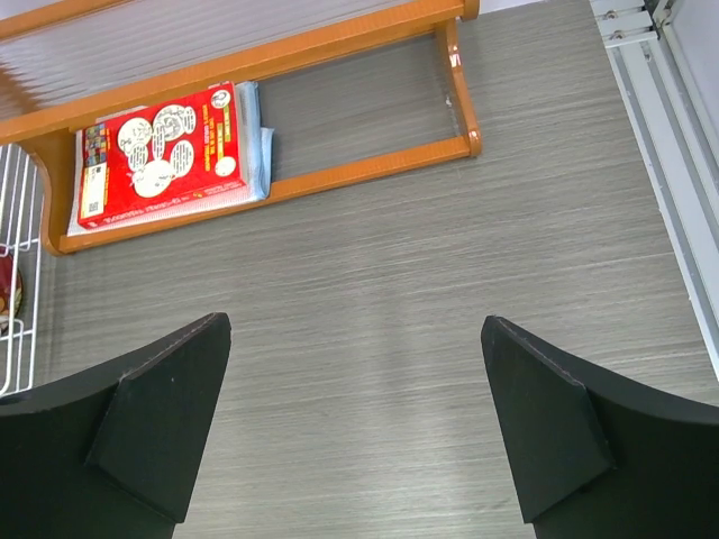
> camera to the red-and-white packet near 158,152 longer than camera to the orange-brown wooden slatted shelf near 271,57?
yes
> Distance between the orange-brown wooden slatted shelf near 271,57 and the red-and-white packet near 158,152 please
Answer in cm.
20.7 cm
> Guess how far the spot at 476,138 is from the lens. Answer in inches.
16.7 in
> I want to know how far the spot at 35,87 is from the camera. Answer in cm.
48.5 cm
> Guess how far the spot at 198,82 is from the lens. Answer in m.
0.357 m
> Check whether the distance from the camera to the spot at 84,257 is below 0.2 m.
no
